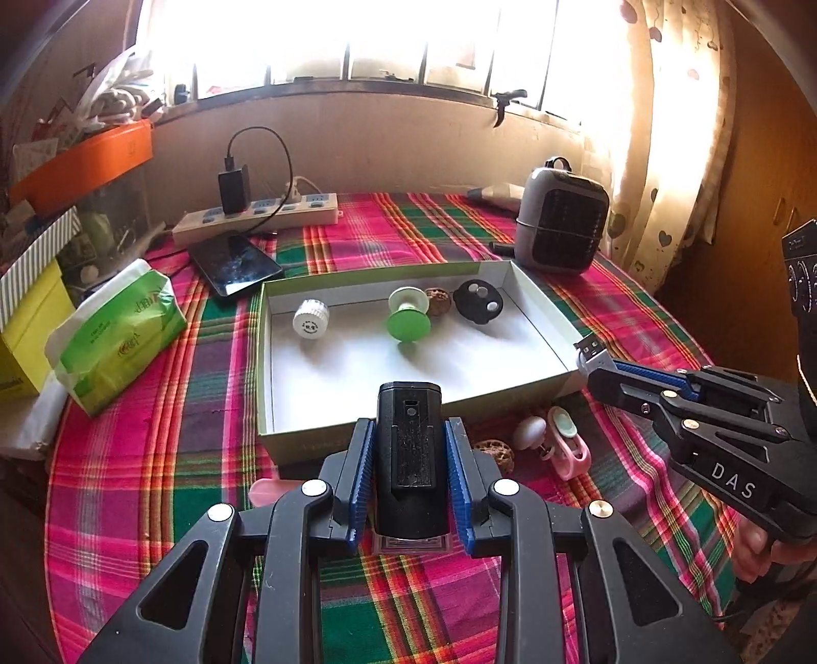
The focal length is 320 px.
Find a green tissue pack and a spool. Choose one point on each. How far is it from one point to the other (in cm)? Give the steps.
Green tissue pack: pixel (137, 333), depth ≈ 18.4 cm
Spool: pixel (407, 324), depth ≈ 23.7 cm
Offset in the image plane ≈ 21.8 cm
Depth offset = 23.7 - 18.4 = 5.3 cm
Distance = sqrt(offset in the image plane^2 + depth offset^2) = sqrt(21.8^2 + 5.3^2) = 22.4 cm
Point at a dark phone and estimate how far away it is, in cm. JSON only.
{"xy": [234, 266], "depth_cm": 29.9}
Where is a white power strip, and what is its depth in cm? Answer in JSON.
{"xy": [316, 208], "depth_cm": 39.1}
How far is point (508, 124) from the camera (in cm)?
50.7
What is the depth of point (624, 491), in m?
0.169
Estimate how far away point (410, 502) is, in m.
0.097
